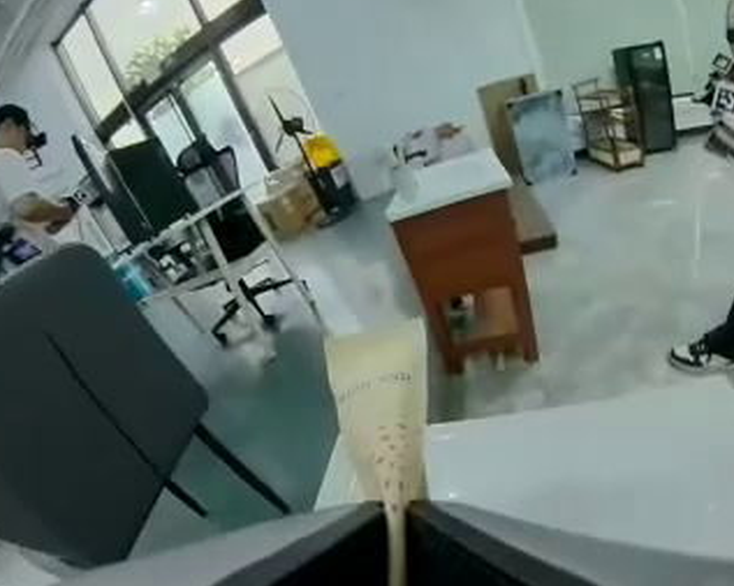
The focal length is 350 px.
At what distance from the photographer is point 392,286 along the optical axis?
69.94 inches

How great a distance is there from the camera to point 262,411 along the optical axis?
1.29 metres

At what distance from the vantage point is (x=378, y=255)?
2207 millimetres

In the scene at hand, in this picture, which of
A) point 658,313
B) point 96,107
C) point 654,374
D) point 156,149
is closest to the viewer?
point 654,374

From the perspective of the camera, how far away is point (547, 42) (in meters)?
2.60

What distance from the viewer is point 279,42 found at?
330.8 cm

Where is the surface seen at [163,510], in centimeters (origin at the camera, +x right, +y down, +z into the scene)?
(-72.3, 74.5, 99.4)

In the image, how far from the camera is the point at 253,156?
161.43 inches

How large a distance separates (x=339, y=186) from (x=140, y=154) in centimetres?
231.8

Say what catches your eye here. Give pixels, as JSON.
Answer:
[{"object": "tube", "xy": [380, 406]}, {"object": "counter", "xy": [654, 475]}]

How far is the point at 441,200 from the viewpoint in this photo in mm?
1052

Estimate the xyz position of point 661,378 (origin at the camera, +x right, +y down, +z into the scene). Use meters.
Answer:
(1.057, 0.292, 0.998)

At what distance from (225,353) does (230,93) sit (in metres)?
3.33

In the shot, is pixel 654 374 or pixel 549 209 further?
pixel 549 209

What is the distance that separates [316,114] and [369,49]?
0.84m

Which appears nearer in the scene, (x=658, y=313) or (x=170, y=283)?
(x=658, y=313)

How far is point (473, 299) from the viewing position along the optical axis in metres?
1.65

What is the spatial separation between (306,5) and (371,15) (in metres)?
0.64
